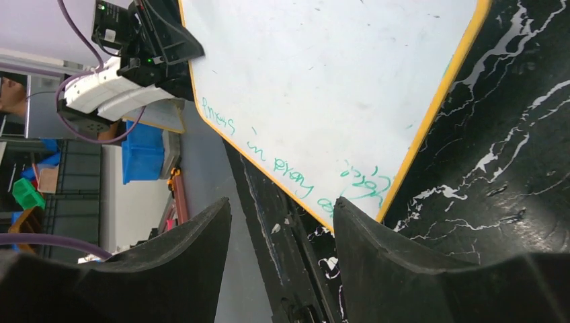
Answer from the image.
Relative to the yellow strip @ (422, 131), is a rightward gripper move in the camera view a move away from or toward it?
Toward.
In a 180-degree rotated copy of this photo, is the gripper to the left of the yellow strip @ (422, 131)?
No.
